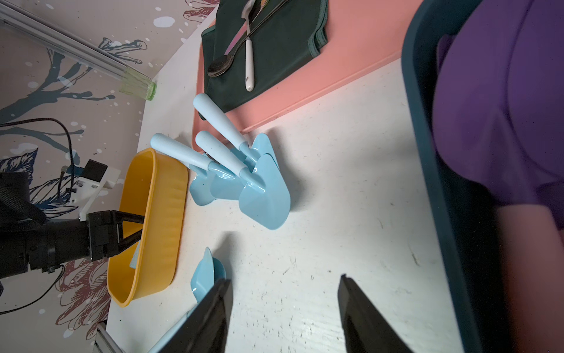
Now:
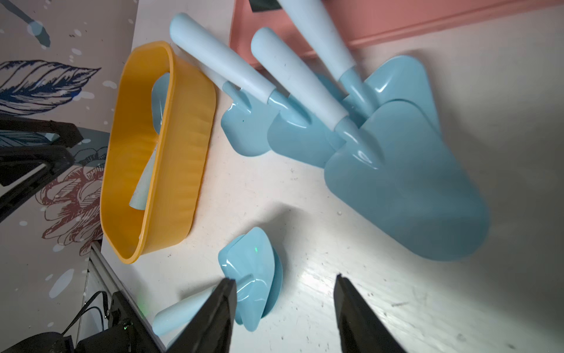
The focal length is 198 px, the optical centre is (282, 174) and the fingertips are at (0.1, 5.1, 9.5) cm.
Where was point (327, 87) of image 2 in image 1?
[236, 155]
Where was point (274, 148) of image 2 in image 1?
[214, 195]
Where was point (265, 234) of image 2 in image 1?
[210, 252]
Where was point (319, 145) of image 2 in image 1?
[238, 186]
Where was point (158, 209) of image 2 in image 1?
[146, 256]
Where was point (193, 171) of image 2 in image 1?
[173, 226]
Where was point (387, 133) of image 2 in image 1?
[263, 171]
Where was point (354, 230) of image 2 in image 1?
[261, 233]
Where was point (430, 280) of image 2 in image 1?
[295, 248]
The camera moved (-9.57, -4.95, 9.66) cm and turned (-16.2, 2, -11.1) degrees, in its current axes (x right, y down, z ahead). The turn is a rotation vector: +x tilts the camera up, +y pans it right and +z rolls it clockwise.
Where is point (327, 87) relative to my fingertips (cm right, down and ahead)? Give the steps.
Match in image 1: (236, 155)
Lens distortion: small
Corrected for the turn = (236, 155) rotated by (16.2, -2, 11.1) degrees = (235, 85)
Disparity in x = 235 − 327 = -92 px
Pixels from centre = 235 − 282 = -47 px
Depth = (focal length × move right − pixels from centre × move ahead) ÷ disparity = (198 × (-9.57) − (-47) × 9.66) ÷ (-92) = (-1894.86 − (-454.02)) ÷ (-92) = -1440.84 ÷ (-92) = 15.7 cm
Right of the camera ≈ 3.5 cm
Down from the camera ≈ -6.4 cm
Offset = (right, down, depth) − fingertips = (3.5, -6.4, 15.7) − (0.1, 5.1, 9.5) = (3.4, -11.5, 6.2) cm
Is that point where the fingertips would close? no
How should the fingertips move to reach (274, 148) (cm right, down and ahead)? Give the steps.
Match in image 1: (214, 195)
Lens distortion: small
Corrected for the turn = (214, 195) rotated by (16.2, -2, 11.1) degrees = (207, 124)
Disparity in x = 207 − 274 = -67 px
Pixels from centre = 207 − 282 = -75 px
Depth = (focal length × move right − pixels from centre × move ahead) ÷ disparity = (198 × (-9.57) − (-75) × 9.66) ÷ (-67) = (-1894.86 − (-724.5)) ÷ (-67) = -1170.36 ÷ (-67) = 17.5 cm
Right of the camera ≈ -0.7 cm
Down from the camera ≈ -2.1 cm
Offset = (right, down, depth) − fingertips = (-0.7, -2.1, 17.5) − (0.1, 5.1, 9.5) = (-0.8, -7.2, 8.0) cm
Is that point where the fingertips would close? no
